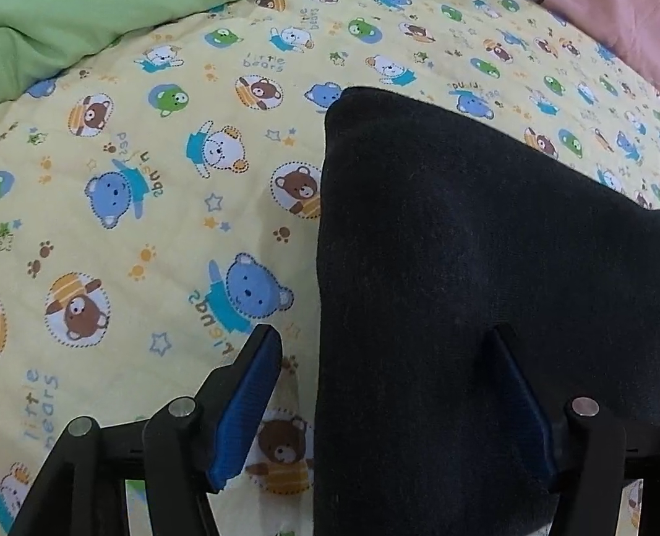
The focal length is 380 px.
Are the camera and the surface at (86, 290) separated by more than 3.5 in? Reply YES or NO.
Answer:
YES
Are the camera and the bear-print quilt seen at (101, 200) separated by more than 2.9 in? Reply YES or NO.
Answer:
YES
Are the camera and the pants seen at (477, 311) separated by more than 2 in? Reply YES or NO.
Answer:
YES
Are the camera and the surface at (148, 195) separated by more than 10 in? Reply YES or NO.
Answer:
NO
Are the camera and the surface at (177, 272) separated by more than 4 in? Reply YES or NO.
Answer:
YES
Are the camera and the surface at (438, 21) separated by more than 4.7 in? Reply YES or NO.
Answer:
YES
